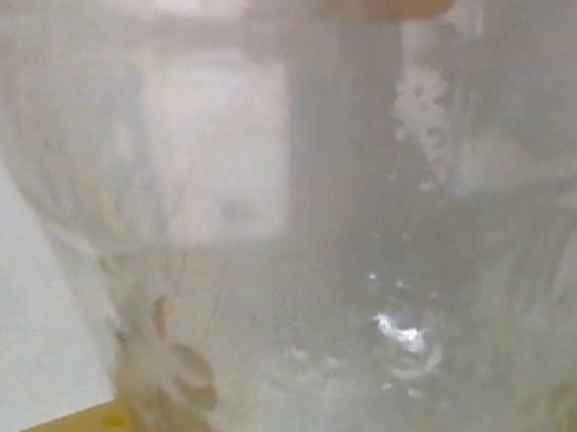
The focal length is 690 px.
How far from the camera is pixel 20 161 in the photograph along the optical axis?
0.489ft

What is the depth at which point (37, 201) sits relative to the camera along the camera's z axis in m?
0.15

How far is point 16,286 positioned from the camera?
0.496 ft

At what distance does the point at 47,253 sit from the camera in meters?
0.15

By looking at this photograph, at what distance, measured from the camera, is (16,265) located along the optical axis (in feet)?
0.49

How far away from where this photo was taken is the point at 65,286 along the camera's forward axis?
148mm
